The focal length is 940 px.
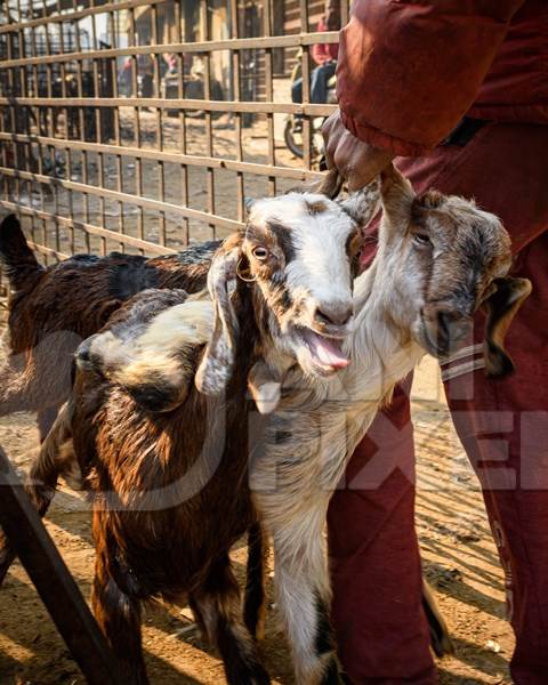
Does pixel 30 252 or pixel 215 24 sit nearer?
pixel 30 252

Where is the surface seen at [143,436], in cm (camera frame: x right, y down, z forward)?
(-39, 28, 281)

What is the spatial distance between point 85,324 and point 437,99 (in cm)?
192

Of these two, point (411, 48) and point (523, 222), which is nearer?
point (411, 48)

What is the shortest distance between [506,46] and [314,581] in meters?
1.64

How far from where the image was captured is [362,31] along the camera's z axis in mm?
2307

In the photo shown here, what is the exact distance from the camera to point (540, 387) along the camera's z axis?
2.85m

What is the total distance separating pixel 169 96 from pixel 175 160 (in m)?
19.4

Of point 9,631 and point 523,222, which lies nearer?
point 523,222

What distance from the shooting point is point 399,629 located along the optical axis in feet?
9.71

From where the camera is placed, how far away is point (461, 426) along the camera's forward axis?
3018 millimetres

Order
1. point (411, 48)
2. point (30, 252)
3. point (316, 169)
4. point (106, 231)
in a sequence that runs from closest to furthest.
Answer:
point (411, 48) < point (30, 252) < point (316, 169) < point (106, 231)

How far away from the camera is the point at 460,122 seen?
8.91 ft

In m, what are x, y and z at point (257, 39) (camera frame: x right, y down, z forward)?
(-0.09, -1.72, 5.34)

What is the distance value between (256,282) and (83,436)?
3.02 ft

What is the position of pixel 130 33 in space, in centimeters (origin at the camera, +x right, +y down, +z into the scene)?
(-113, -244, 745)

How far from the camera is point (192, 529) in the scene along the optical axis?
9.05 feet

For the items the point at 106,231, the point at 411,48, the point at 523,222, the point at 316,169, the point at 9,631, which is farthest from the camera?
the point at 106,231

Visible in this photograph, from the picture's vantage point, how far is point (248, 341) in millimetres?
2674

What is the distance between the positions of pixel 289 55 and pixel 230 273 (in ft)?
74.6

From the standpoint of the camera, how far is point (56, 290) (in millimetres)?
3977

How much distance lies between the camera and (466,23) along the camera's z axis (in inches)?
85.6

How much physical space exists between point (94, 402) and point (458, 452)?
2606 millimetres
